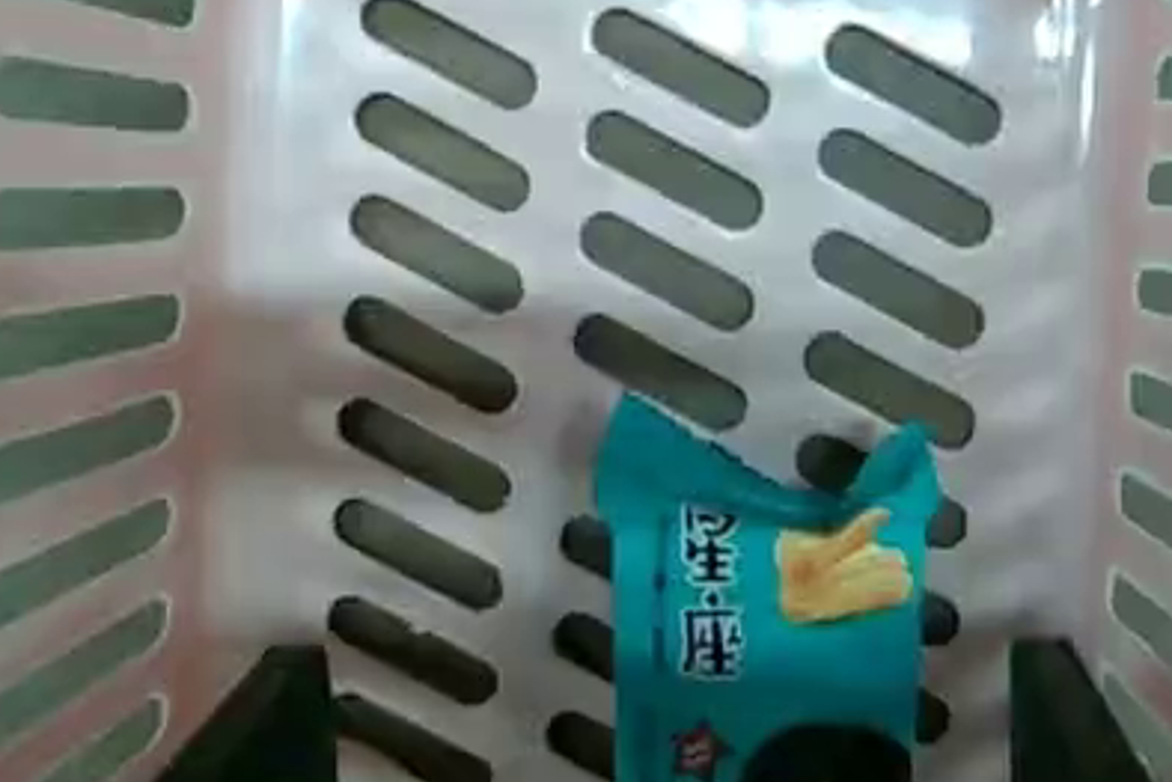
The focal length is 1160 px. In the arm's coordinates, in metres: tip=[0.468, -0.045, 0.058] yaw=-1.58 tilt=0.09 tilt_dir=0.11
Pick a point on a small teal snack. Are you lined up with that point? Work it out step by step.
Small teal snack: at (768, 691)
Spot straight below the gripper: (688, 611)
Error right in the picture ≈ 0.012 m
Error up in the picture ≈ -0.012 m
Picture right, in the arm's axes = (cos(yaw), sin(yaw)) = (cos(-1.58), sin(-1.58)) = (-0.009, -1.000)
Picture up, in the arm's axes = (-sin(yaw), cos(yaw)) = (1.000, -0.009)
Move = error right × picture right + error up × picture up = 0.012 × (-0.009, -1.000) + (-0.012) × (1.000, -0.009) = (-0.012, -0.012) m
Goal = tip + move = (0.468, -0.045) + (-0.012, -0.012) = (0.456, -0.057) m
Length of the move = √((-0.012)² + (-0.012)²) = 0.017 m
Lined up (within 0.02 m)? 0.017 < 0.02, so yes
